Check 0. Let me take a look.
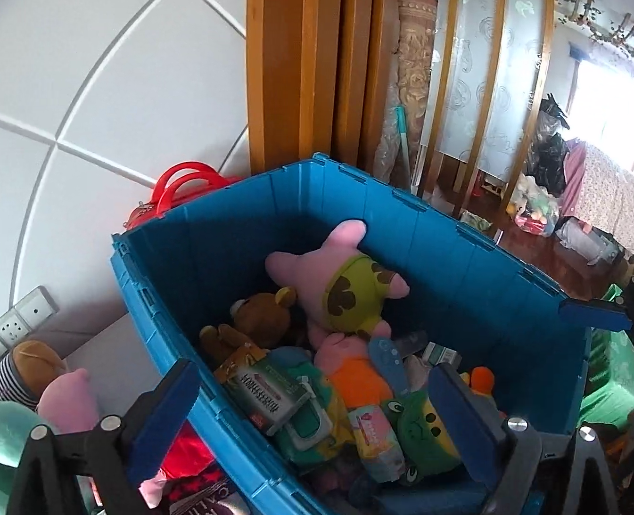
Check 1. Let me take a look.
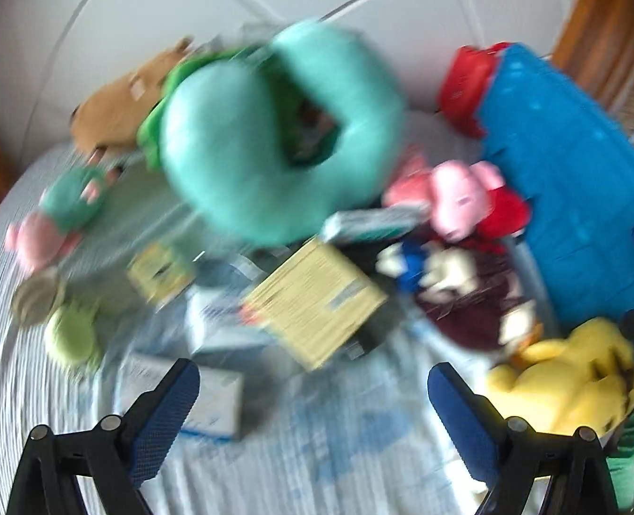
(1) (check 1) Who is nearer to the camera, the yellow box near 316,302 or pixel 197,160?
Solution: pixel 197,160
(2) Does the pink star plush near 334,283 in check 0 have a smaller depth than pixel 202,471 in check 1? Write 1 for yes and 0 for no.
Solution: 0
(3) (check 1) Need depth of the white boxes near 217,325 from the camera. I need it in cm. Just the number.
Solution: 27
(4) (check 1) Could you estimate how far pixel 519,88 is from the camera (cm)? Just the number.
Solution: 34
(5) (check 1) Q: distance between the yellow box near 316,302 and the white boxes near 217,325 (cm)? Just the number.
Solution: 10
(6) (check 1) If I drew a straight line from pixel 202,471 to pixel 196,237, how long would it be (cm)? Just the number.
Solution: 27
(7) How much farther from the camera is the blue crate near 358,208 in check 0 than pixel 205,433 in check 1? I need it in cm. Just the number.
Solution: 29
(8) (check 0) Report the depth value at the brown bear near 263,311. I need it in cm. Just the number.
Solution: 48
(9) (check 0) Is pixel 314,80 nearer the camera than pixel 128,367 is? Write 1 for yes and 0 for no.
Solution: 0
